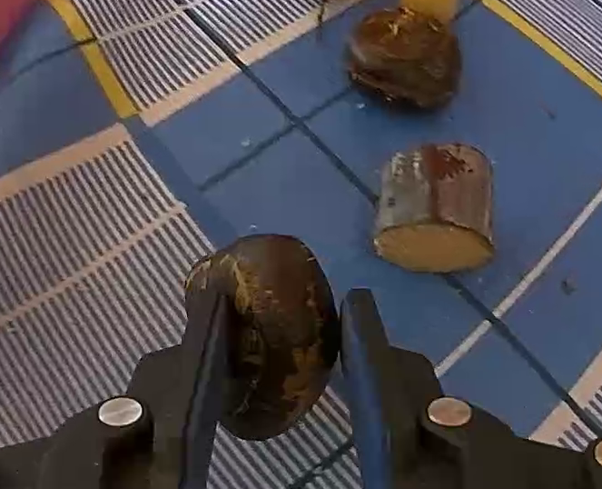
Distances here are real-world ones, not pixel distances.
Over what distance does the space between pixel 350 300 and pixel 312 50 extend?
0.13 meters

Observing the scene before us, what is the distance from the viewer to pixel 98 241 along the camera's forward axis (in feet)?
0.59

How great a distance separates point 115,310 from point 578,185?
167 millimetres

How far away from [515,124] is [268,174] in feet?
0.31

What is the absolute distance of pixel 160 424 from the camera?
7.9cm

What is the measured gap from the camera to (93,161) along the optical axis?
187 mm

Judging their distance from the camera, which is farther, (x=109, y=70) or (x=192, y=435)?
(x=109, y=70)

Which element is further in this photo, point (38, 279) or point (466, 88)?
point (466, 88)

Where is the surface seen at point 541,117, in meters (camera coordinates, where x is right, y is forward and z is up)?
(0.094, 0.199, 0.047)

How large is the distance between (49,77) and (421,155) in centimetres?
13.7

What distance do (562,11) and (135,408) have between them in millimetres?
239

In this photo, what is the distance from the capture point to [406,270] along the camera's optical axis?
177 millimetres

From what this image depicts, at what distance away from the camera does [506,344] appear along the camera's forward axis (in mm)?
167

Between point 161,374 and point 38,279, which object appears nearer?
point 161,374

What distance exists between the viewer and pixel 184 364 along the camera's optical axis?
0.09 meters

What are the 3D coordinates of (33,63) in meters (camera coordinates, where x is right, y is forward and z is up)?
(-0.102, 0.186, 0.066)

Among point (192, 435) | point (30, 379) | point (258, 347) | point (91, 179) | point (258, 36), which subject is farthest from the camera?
point (258, 36)

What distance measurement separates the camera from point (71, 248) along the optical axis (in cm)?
17.5

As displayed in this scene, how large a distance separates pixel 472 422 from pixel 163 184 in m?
0.14

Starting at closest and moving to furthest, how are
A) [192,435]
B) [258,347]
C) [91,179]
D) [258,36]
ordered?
[192,435]
[258,347]
[91,179]
[258,36]

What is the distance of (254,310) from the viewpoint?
114mm

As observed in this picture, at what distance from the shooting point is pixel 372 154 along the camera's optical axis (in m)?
0.19

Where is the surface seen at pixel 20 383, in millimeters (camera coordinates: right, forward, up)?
(-86, 156, -46)
